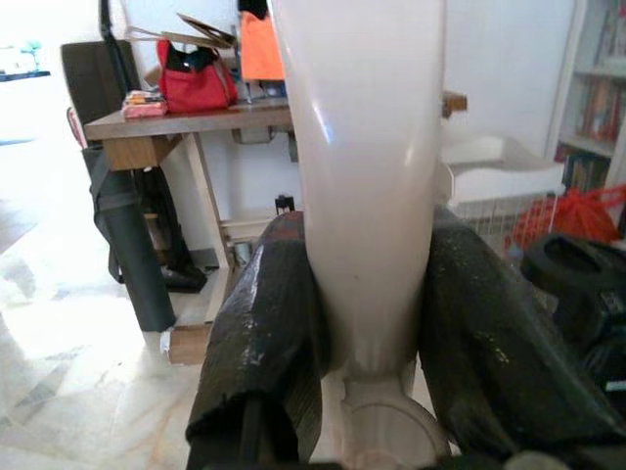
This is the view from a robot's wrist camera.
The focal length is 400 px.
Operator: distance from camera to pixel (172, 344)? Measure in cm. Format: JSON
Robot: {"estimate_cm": 111}
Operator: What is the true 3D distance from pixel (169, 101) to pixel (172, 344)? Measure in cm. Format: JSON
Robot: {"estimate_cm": 66}
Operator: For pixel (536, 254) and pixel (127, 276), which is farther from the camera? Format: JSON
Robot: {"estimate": "pixel (127, 276)"}
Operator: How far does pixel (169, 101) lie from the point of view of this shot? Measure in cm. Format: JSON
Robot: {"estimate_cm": 99}
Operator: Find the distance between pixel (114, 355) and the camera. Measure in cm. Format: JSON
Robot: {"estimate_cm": 119}
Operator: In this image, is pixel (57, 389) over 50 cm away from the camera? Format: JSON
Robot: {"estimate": true}
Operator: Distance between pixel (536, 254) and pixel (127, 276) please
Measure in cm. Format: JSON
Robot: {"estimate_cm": 111}
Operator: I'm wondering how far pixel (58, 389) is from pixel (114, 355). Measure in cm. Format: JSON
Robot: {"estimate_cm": 16}
